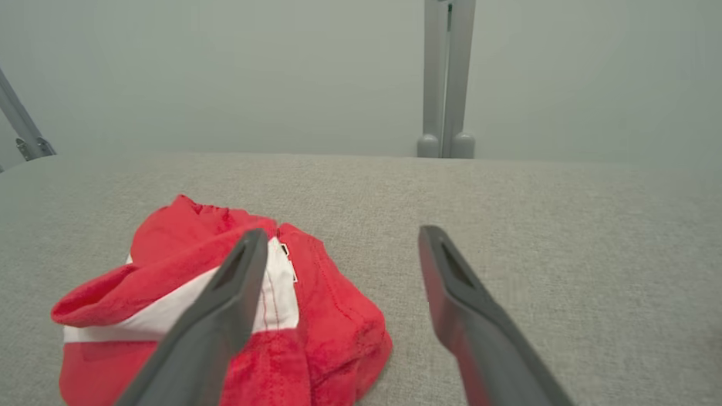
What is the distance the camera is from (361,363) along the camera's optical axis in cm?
19.7

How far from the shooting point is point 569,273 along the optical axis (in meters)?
0.270

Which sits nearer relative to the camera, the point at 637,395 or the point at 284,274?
the point at 284,274

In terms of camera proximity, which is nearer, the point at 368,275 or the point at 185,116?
the point at 368,275

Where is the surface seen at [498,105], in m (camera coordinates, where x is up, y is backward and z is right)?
(0.167, -0.674, 0.236)

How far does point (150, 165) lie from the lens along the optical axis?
1.499 ft

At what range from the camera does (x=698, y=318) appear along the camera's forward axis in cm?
23.7

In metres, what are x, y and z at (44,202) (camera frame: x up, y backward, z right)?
(0.001, -0.401, -0.363)

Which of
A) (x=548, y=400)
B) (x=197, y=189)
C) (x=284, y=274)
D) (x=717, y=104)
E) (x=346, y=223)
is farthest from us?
(x=717, y=104)

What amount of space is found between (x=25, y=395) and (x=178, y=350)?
0.828ft

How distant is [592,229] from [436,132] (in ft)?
1.450

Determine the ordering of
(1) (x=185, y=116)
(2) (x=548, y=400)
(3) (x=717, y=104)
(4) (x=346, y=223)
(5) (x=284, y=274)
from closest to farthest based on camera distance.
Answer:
(2) (x=548, y=400) → (5) (x=284, y=274) → (4) (x=346, y=223) → (3) (x=717, y=104) → (1) (x=185, y=116)

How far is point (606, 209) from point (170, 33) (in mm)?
739

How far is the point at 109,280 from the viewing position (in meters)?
0.180

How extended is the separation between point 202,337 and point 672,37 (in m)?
0.737

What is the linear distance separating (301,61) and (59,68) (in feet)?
1.857

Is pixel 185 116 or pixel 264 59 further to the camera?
pixel 185 116

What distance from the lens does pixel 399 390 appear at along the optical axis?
21.0 cm

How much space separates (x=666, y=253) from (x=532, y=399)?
287 millimetres

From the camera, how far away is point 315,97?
71.5cm

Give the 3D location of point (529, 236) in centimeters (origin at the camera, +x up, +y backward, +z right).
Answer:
(-2.6, -30.1, 12.8)

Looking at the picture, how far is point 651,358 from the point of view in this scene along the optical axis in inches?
8.58

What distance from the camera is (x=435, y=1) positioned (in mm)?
592
